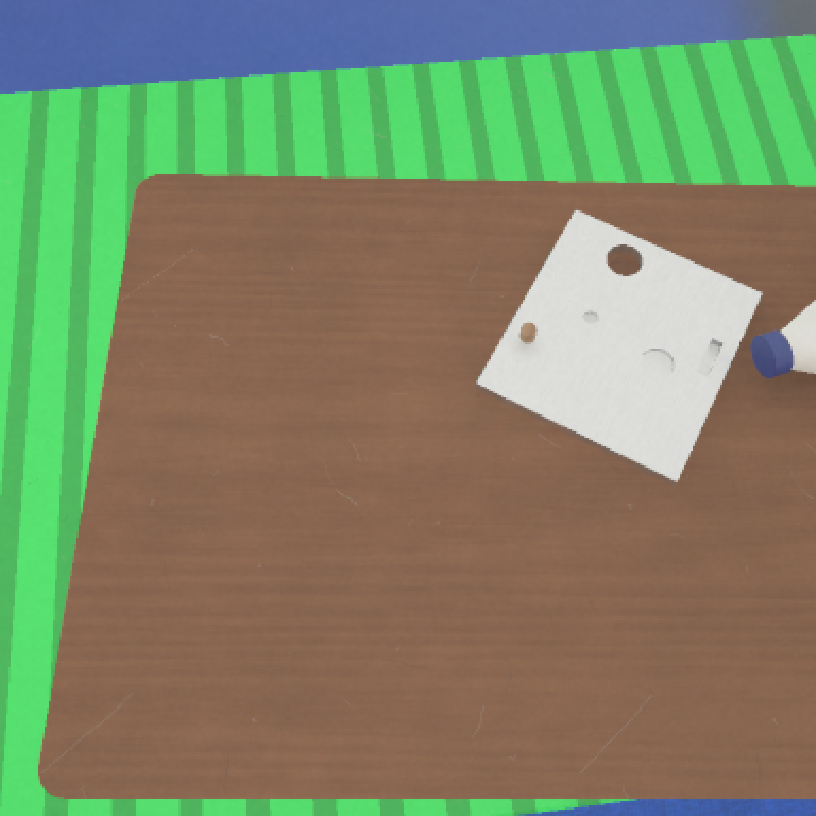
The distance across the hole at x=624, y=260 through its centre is 0.027 metres.
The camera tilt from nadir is 23°.
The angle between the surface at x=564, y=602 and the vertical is 90°.
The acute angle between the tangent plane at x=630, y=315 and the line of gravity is 90°.
